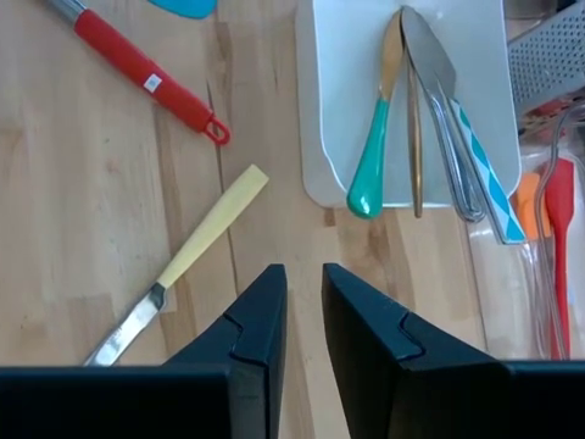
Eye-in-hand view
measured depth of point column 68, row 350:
259 millimetres
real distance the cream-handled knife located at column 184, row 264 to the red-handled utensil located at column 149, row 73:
139 millimetres
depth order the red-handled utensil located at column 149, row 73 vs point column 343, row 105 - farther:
Point column 343, row 105
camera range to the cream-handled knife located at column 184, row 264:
280 millimetres
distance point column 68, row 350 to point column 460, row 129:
309 millimetres
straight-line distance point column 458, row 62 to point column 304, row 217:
177 millimetres
